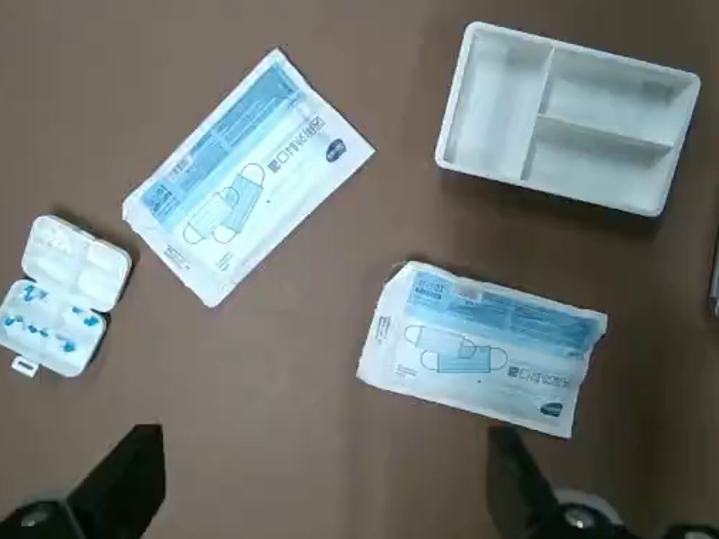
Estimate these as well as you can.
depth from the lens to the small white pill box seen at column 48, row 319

Approximately 60.2 centimeters.

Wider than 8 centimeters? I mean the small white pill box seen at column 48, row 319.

yes

